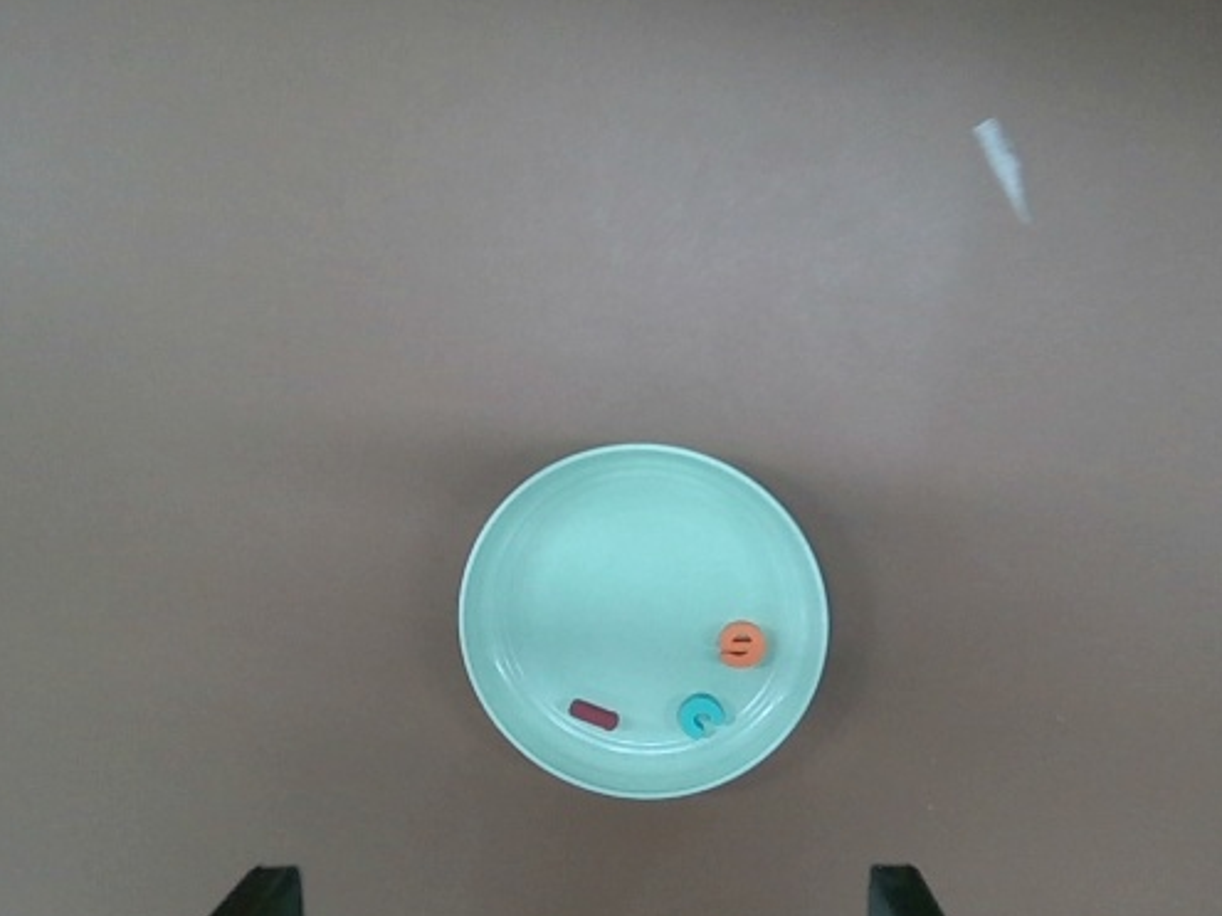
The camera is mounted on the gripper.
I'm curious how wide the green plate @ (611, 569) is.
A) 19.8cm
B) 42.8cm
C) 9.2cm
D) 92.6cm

A)

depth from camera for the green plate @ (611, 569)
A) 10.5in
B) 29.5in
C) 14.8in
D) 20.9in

D)

